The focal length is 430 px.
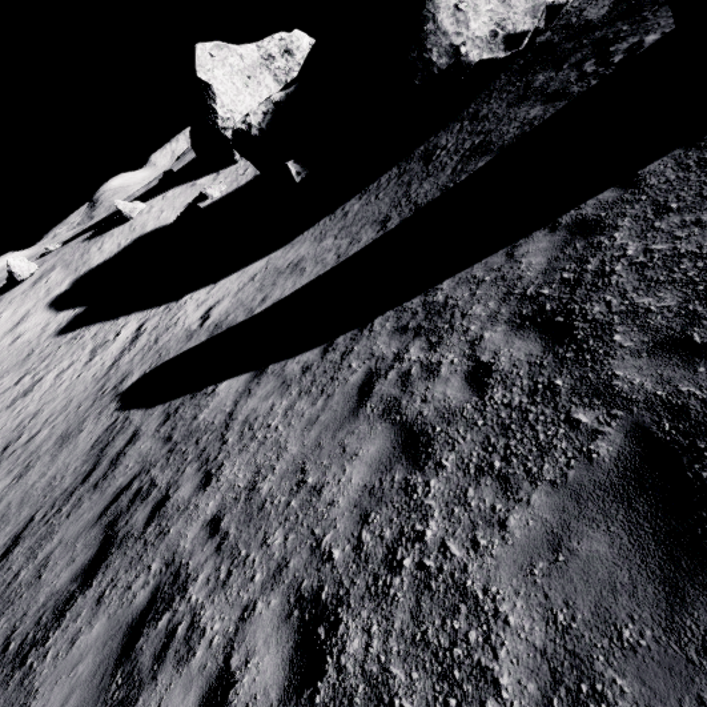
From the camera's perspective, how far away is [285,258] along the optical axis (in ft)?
55.0

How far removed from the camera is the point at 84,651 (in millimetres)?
5490

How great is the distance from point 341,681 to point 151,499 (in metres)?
5.70

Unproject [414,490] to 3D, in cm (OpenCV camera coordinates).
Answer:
(63, 139, 435)

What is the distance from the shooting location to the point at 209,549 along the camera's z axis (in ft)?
18.6

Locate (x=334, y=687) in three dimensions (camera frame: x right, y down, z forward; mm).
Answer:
(-136, 2526, 3304)

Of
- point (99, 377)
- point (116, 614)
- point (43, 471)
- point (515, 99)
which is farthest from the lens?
point (99, 377)

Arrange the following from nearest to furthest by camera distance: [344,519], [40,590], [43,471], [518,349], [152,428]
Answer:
[344,519], [518,349], [40,590], [152,428], [43,471]

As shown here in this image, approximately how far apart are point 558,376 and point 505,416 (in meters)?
0.69

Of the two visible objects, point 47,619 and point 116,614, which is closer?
point 116,614

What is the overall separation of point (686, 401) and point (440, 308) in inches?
161

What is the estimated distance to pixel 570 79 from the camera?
37.1 feet

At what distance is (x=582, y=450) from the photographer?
352 centimetres

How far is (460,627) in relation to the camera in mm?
3064

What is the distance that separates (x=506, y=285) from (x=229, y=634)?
5.52 metres

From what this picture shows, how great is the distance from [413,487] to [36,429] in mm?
16278

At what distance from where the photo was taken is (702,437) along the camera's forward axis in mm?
2987

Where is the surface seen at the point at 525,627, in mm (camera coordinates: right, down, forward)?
(1129, 1793, 2805)

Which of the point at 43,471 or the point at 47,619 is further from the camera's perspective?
the point at 43,471

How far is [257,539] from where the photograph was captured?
5.25 m

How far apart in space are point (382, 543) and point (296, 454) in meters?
2.43

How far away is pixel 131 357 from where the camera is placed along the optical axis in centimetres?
1696
